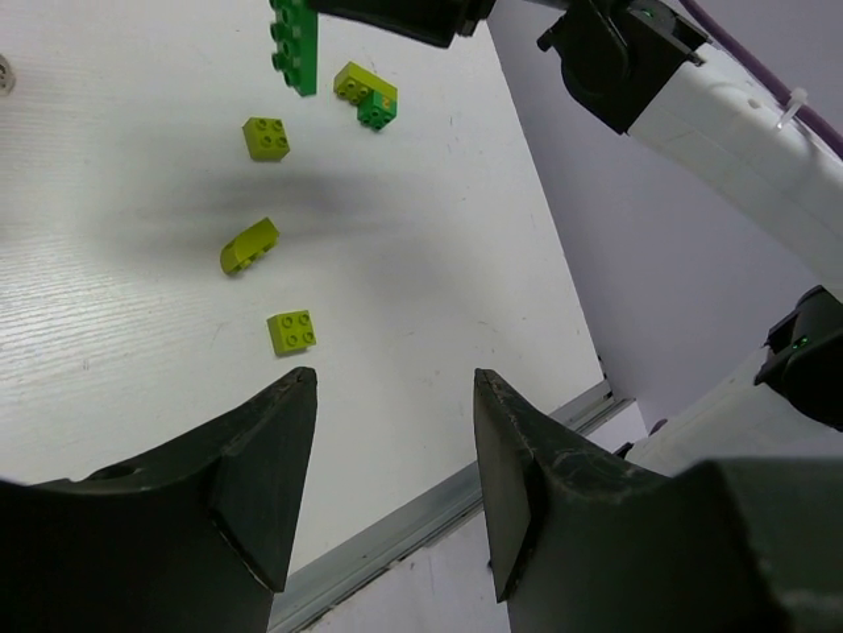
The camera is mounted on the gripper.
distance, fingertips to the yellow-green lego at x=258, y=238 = 0.31 metres
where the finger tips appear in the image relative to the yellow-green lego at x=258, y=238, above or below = below
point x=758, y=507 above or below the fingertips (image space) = below
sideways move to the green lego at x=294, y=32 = left: 0.05 metres
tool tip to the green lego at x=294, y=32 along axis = 0.19 metres
